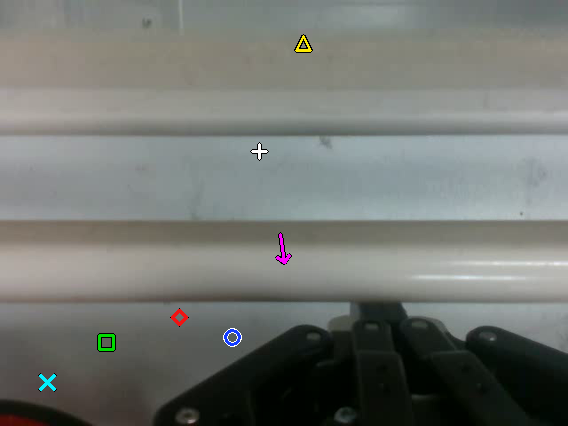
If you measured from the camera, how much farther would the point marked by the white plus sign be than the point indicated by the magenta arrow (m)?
0.153
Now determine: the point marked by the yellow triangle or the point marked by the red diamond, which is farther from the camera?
point marked by the red diamond
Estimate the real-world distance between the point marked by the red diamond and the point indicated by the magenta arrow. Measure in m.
0.138
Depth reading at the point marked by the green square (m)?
0.246
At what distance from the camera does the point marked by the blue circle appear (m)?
0.248
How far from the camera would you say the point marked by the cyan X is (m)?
0.241
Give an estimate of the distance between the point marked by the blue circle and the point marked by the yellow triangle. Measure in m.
0.164
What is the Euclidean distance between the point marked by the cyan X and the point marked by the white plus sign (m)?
0.147
